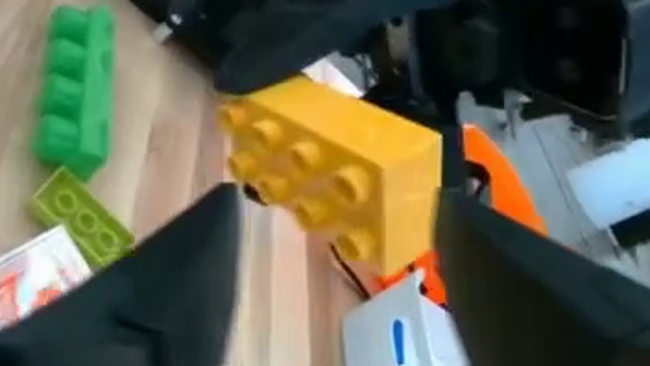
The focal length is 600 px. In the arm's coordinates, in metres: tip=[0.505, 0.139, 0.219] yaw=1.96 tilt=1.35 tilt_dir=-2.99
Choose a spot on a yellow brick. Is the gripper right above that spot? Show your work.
Yellow brick: at (329, 163)
Spot straight below the gripper: below the image
Gap right in the image ≈ 0.012 m
Gap up in the image ≈ 0.029 m
Image right, in the arm's axes = (cos(yaw), sin(yaw)) = (cos(1.96), sin(1.96)) = (-0.379, 0.925)
Image up, in the arm's axes = (-sin(yaw), cos(yaw)) = (-0.925, -0.379)
Move = gap right · image right + gap up · image up = 0.012 · (-0.379, 0.925) + 0.029 · (-0.925, -0.379) = (-0.031, 0.000) m
Target = tip + move = (0.505, 0.139) + (-0.031, 0.000) = (0.474, 0.139) m
Length of the move = √((-0.031)² + 0.000²) = 0.031 m
Lined up (within 0.02 m)? 0.031 ≥ 0.02, so no
